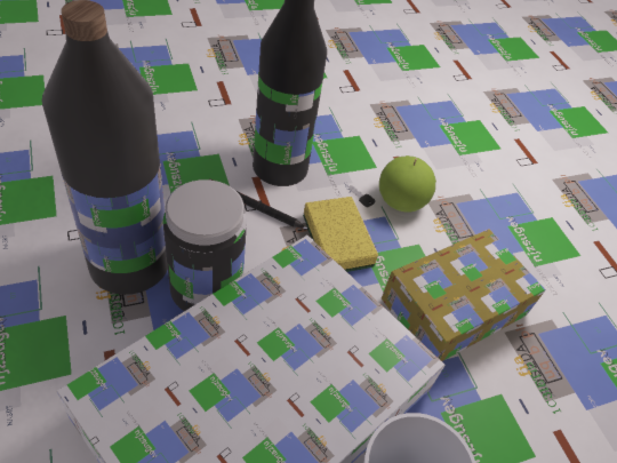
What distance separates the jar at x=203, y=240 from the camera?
approximately 54.1 cm
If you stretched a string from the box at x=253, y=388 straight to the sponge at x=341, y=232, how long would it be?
approximately 24.1 cm
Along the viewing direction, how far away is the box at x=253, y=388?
approximately 53.5 cm
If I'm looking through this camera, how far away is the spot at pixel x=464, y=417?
approximately 60.3 cm
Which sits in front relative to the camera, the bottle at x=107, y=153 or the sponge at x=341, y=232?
the bottle
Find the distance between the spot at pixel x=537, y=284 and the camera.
approximately 65.5 cm
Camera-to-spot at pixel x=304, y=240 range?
approximately 65.1 cm
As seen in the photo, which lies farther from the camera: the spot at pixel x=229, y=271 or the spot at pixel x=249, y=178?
the spot at pixel x=249, y=178
